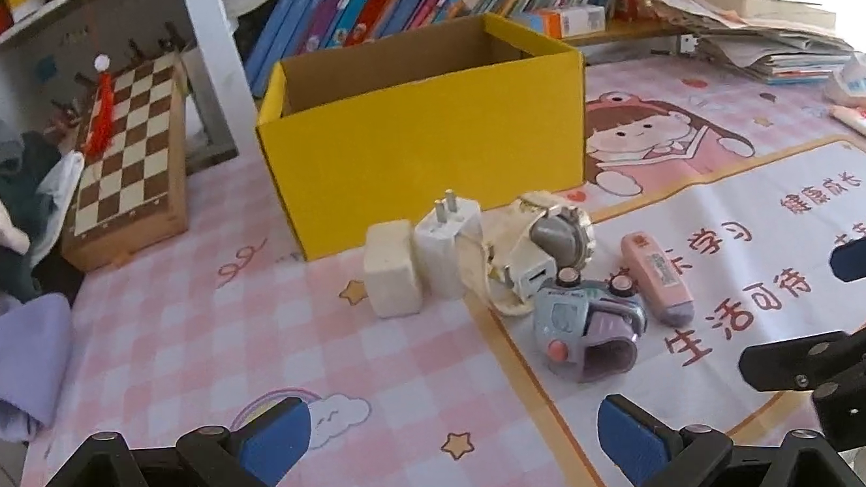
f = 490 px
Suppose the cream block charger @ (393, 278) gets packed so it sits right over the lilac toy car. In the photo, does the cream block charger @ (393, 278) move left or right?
right
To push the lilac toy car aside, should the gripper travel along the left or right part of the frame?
right
